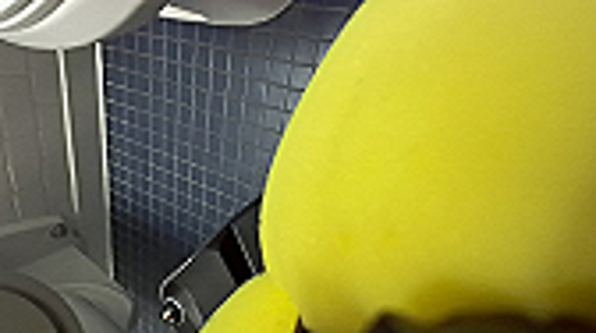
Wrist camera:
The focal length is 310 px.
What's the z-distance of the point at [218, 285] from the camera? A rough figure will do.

around 523 mm

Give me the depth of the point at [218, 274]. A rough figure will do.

around 518 mm

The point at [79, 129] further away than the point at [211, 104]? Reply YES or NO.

YES

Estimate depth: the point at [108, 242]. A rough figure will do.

around 1164 mm

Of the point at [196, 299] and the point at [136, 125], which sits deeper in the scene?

the point at [136, 125]

